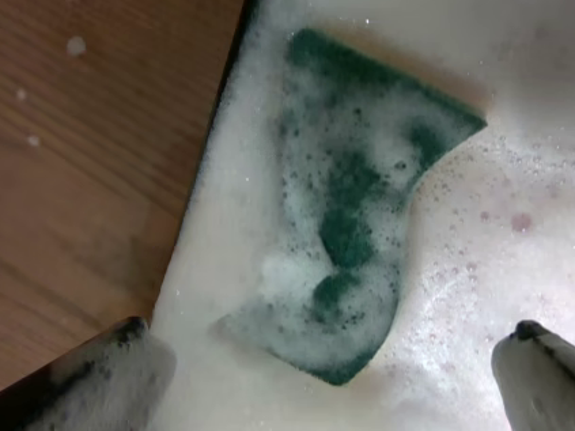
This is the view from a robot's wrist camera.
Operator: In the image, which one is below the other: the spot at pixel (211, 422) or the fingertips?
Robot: The spot at pixel (211, 422).
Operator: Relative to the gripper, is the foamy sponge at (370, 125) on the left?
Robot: No
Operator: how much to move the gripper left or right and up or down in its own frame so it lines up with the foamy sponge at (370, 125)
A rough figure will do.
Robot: 2 cm right, 2 cm up.
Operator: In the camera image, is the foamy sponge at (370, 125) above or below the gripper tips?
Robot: Above.
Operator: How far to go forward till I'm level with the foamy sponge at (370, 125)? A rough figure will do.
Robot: 8 cm forward.
